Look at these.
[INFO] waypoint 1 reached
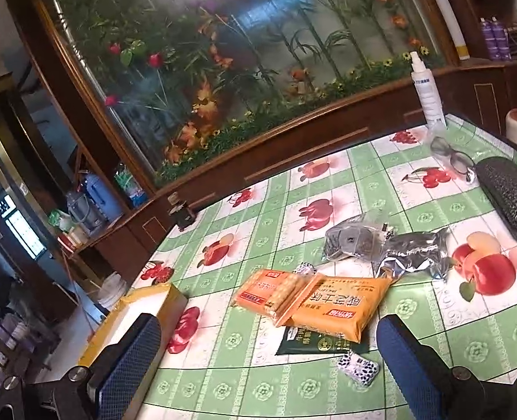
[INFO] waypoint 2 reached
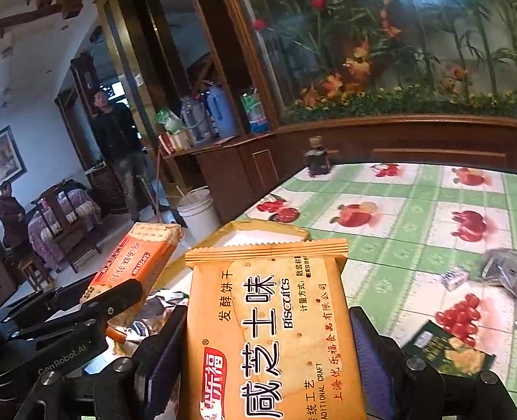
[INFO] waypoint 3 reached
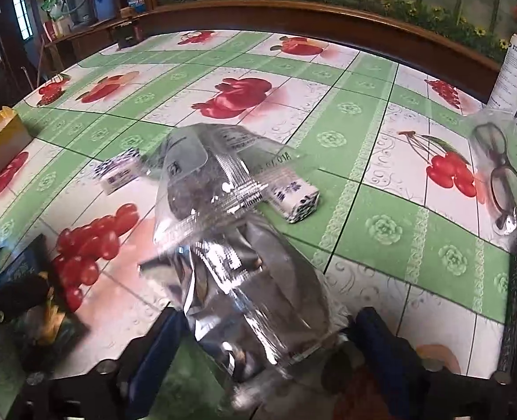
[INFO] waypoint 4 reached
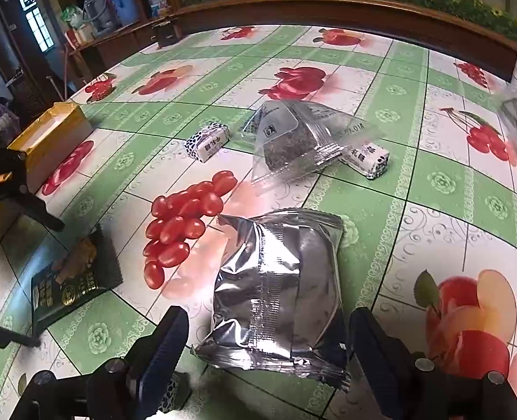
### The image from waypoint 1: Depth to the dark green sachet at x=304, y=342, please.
It's 24.2 centimetres away.

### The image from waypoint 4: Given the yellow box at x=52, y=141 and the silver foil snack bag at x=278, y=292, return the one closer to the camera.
The silver foil snack bag is closest.

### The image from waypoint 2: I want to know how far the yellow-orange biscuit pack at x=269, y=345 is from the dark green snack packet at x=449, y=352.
Around 21.2 centimetres.

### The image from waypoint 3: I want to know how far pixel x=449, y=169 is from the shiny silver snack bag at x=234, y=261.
Approximately 19.1 centimetres.

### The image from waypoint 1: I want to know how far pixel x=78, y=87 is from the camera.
Roughly 125.3 centimetres from the viewpoint.

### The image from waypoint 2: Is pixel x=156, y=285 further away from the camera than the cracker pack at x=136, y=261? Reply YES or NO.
YES

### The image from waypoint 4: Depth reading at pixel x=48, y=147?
Looks like 24.8 centimetres.

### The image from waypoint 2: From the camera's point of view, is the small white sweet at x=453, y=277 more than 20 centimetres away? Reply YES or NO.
YES

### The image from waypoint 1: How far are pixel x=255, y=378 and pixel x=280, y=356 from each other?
Somewhere around 3.5 centimetres.

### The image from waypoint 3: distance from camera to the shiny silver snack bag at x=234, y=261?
I'd estimate 10.0 centimetres.

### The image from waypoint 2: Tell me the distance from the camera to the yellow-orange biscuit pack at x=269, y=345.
9.1 centimetres.

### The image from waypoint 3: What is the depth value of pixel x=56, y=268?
Estimated at 13.4 centimetres.

